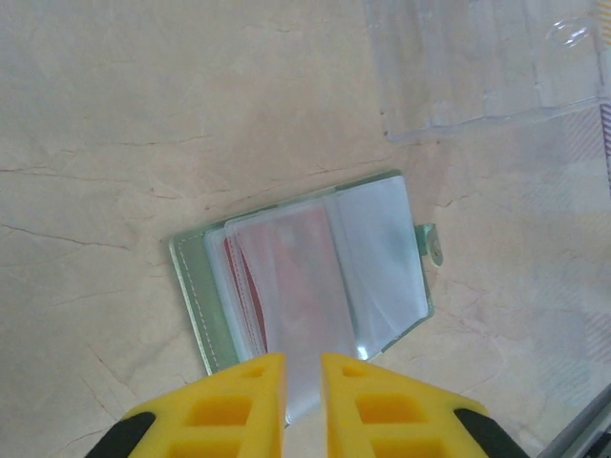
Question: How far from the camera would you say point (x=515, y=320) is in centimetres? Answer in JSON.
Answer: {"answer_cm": 34.4}

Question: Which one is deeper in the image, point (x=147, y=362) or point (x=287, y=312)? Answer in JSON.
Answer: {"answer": "point (x=287, y=312)"}

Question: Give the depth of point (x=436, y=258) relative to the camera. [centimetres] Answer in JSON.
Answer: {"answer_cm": 27.3}

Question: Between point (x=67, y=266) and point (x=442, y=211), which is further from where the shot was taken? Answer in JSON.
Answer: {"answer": "point (x=442, y=211)"}

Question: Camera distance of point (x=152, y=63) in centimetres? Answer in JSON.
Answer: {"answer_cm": 16.1}

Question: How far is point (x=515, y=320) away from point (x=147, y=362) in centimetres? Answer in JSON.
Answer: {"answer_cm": 32.6}

